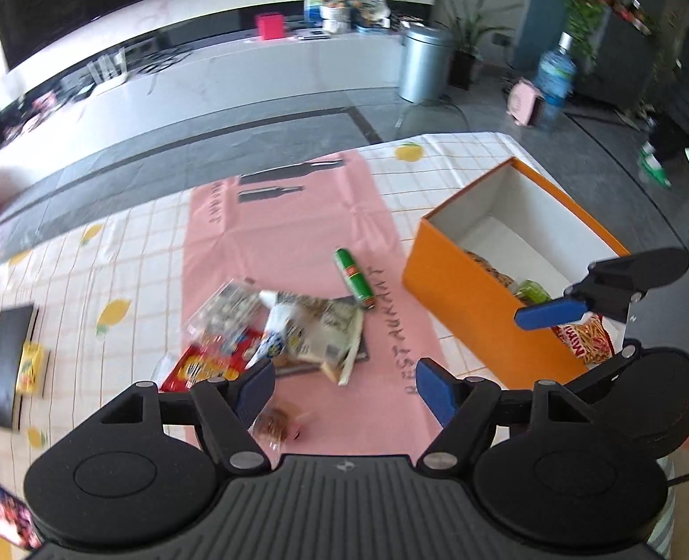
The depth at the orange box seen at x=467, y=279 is 29.2 cm.
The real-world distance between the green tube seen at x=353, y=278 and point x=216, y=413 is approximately 30.1 cm.
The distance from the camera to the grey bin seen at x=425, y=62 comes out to 127.5 cm.
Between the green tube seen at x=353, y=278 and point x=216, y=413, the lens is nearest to point x=216, y=413.
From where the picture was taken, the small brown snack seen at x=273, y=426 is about 27.2 cm away.
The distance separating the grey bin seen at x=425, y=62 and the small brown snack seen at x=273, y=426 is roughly 159.8 cm.
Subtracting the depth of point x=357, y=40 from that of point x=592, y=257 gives -93.7 cm.
